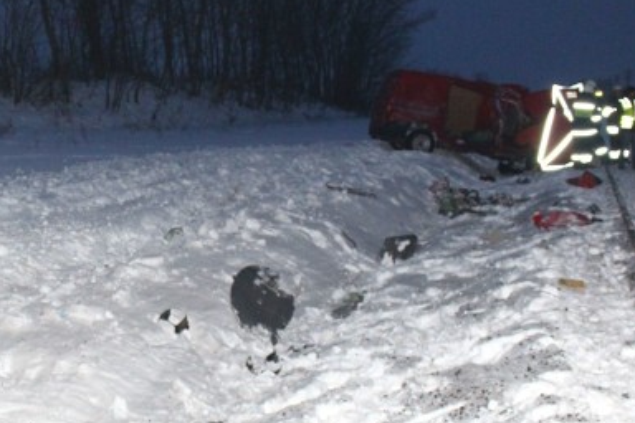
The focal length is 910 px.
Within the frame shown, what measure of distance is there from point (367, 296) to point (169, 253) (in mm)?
1896

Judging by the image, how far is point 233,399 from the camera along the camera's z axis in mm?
6070

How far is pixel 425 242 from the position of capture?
11.7 metres

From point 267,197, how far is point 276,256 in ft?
9.16

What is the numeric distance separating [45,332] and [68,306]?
536 mm

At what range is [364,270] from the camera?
997 cm

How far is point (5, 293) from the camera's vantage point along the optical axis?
6986mm

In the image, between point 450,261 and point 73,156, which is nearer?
point 450,261

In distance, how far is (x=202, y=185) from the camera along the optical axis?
41.6 feet

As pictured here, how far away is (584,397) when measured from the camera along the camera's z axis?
5.48 m

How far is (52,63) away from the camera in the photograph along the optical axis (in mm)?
30864

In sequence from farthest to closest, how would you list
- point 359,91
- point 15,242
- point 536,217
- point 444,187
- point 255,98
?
point 359,91
point 255,98
point 444,187
point 536,217
point 15,242

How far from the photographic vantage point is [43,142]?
2095 centimetres

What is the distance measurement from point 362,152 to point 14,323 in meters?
12.9

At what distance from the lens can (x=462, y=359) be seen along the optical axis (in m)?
6.44

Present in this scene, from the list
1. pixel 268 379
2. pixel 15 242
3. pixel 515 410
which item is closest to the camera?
pixel 515 410

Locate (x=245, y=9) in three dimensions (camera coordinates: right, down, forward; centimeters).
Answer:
(-384, -1078, 4842)

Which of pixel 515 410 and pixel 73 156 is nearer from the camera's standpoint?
pixel 515 410

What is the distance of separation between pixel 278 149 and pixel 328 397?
14491 millimetres

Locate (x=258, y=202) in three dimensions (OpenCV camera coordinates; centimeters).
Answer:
(-73, -11, 1131)

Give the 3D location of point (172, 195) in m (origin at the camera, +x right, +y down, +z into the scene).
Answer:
(-1.86, -0.20, 11.63)

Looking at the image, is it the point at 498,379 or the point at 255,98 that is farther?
the point at 255,98

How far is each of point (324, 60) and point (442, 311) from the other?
188ft
